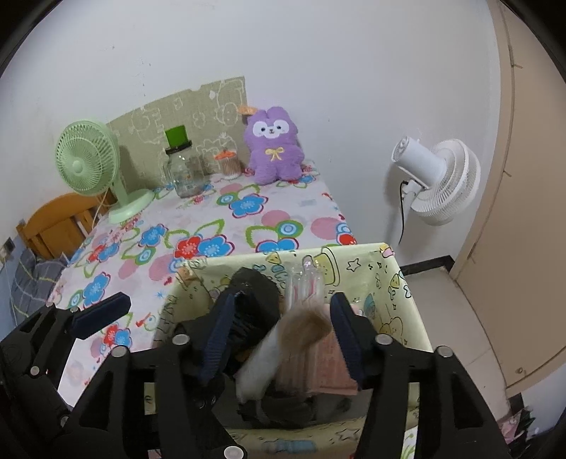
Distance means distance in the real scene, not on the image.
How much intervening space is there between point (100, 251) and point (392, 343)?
1.920ft

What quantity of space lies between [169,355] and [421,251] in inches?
46.71

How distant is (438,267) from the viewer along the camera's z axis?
108.9 cm

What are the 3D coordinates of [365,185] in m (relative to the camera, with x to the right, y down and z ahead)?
(0.296, -0.199, 0.705)

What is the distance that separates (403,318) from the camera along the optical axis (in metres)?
0.134

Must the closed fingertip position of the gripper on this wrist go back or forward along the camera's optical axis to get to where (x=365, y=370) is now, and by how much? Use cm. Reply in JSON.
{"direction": "back", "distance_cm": 6.6}

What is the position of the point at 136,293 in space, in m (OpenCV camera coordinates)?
(-0.235, 0.084, 0.290)

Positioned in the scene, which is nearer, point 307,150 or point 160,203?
point 160,203

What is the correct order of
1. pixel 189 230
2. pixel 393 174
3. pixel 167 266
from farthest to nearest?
pixel 393 174 → pixel 189 230 → pixel 167 266

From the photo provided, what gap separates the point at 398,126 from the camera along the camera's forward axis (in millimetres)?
568

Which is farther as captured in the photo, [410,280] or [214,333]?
[410,280]

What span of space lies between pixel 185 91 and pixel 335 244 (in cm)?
56.7

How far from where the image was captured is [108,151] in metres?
0.355

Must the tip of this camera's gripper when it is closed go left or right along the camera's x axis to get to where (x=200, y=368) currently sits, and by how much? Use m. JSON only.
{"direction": "left", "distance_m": 0.030}

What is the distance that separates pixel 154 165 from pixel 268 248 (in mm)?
528

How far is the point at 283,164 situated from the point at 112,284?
0.450m

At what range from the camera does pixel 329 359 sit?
0.509 feet

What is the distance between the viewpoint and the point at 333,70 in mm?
458

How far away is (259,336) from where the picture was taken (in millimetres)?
154

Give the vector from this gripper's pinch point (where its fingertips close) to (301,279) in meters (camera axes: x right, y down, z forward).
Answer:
(0.015, -0.007, 0.042)

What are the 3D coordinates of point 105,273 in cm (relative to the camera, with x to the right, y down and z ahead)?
(-36.2, 6.4, 33.7)

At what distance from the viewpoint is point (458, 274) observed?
94.7 cm

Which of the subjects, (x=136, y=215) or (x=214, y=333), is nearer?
(x=214, y=333)

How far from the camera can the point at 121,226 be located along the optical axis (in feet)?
1.541

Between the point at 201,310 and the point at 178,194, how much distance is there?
42.1cm

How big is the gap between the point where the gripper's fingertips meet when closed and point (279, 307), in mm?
49

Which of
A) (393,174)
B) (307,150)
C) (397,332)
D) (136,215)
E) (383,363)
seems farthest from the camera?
(393,174)
